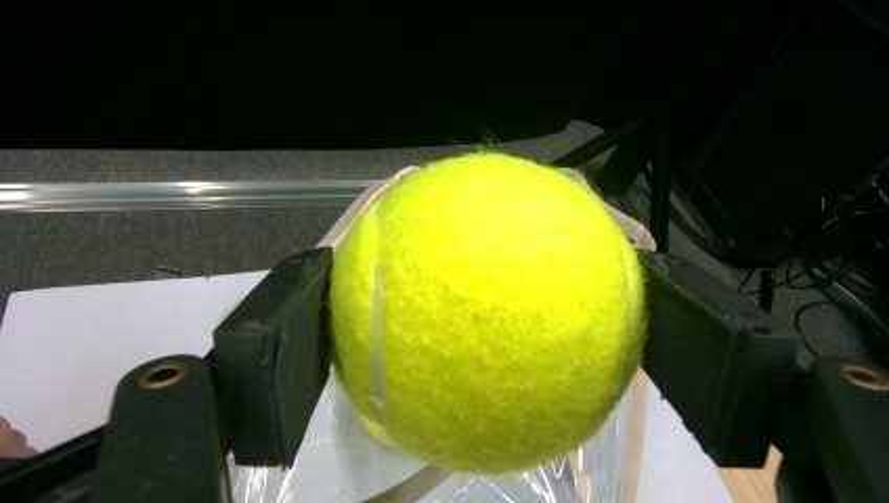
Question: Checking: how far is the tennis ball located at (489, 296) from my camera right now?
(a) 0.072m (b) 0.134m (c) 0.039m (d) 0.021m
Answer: a

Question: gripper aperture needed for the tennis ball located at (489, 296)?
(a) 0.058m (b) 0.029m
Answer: a

